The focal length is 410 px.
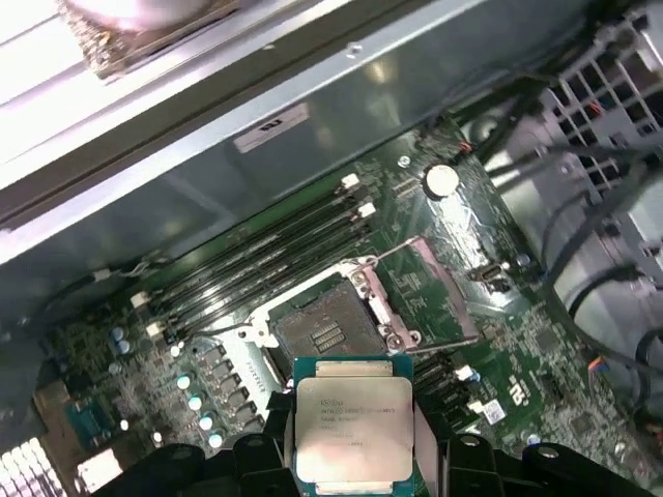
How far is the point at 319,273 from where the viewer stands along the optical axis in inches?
10.41

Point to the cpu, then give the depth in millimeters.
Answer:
(352, 429), 145 millimeters

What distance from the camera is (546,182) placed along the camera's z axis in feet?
0.93

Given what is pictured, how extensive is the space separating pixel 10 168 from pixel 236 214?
0.18m

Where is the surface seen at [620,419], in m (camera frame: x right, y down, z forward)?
(0.187, 0.108, 0.262)

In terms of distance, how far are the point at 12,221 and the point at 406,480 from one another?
0.499 ft

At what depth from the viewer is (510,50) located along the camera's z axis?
0.22 meters

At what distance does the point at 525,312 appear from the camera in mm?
266

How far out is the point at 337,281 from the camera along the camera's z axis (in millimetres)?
263

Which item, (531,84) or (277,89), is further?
(531,84)

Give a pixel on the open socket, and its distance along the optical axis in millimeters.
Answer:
[323,331], 261 millimeters

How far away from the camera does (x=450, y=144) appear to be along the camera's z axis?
0.27 m

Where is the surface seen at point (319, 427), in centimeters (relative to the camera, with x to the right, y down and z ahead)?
(-0.4, 6.2, 14.5)

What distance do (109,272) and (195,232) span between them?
0.169 feet

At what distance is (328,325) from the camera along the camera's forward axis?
26.1 centimetres

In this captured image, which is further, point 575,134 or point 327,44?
point 575,134

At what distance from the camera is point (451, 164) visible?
27.0 centimetres

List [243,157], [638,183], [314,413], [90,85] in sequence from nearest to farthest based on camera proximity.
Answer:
[314,413] < [243,157] < [638,183] < [90,85]

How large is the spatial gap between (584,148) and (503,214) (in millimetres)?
66
